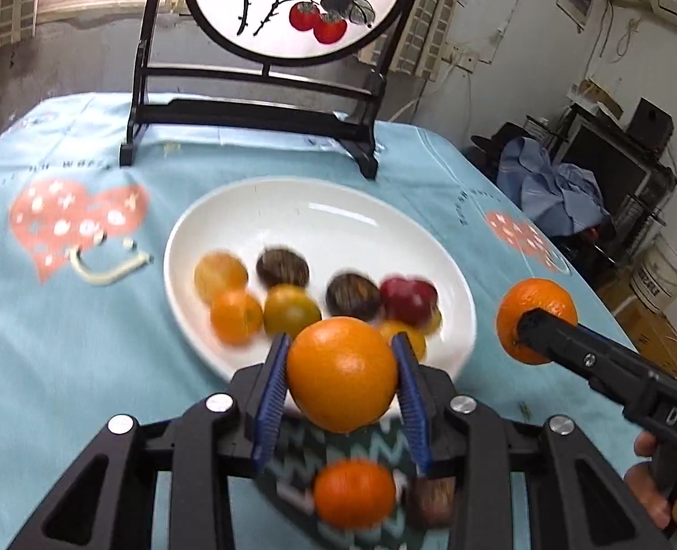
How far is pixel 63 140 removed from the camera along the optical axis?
1.056 ft

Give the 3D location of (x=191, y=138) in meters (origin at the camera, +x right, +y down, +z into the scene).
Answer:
(-0.209, -0.190, 0.415)

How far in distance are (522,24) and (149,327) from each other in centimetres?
159.7

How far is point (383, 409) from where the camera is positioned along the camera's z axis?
4.00 inches

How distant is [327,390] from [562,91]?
1.859 meters

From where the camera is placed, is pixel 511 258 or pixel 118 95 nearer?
pixel 511 258

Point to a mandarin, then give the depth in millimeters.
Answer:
(354, 493), 148 millimeters

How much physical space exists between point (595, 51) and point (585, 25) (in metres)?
0.174

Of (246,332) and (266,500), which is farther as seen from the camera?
(246,332)

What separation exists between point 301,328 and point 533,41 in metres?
1.588

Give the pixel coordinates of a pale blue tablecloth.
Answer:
(11, 345)

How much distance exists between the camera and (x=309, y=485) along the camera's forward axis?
17.0 cm

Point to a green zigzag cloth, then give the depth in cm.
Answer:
(340, 447), 19.6 cm

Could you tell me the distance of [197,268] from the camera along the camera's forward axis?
22.0 centimetres

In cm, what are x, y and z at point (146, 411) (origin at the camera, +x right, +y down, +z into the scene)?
(-11.6, 8.4, 16.8)

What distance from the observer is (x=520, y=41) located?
40.10 inches

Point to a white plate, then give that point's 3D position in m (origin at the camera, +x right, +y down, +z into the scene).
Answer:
(242, 205), at (-0.093, -0.066, 0.310)

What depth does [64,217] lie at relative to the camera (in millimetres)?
234

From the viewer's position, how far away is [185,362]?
7.77 inches

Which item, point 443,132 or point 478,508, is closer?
point 478,508

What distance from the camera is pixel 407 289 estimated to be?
0.780ft
